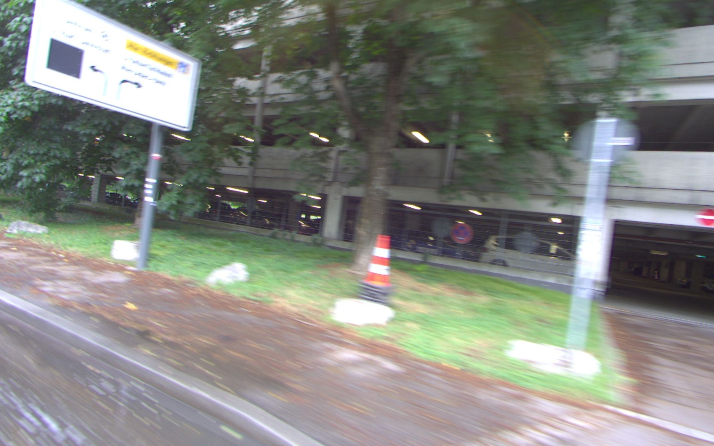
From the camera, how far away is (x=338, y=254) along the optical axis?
11926mm

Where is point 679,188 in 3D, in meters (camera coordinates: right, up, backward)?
(7.43, 0.76, -9.12)

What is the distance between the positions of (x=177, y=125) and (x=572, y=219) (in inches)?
389

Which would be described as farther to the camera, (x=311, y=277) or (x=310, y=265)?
(x=310, y=265)

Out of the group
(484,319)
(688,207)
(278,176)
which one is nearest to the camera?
(484,319)

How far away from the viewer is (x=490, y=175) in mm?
9458

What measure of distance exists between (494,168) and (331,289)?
660cm

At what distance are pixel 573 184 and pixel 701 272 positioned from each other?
31.4 meters

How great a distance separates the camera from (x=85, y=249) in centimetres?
870

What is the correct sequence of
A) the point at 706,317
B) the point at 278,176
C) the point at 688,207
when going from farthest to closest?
1. the point at 278,176
2. the point at 706,317
3. the point at 688,207

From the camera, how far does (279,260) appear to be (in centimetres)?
948

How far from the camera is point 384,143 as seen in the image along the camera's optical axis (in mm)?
8305

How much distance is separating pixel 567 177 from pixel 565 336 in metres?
4.02

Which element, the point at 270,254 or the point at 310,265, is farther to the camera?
the point at 270,254

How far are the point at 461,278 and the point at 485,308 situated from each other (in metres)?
2.92

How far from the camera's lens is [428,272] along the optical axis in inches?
395

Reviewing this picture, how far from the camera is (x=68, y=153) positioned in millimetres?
10811

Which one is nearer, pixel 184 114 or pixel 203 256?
pixel 184 114

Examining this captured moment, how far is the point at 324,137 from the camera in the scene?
1020 centimetres

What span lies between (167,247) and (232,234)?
442cm

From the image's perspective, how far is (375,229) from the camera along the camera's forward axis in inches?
327

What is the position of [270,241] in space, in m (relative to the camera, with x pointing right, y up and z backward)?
(-3.07, -0.63, -13.93)

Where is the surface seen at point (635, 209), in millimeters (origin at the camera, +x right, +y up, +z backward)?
(6780, 327, -9634)
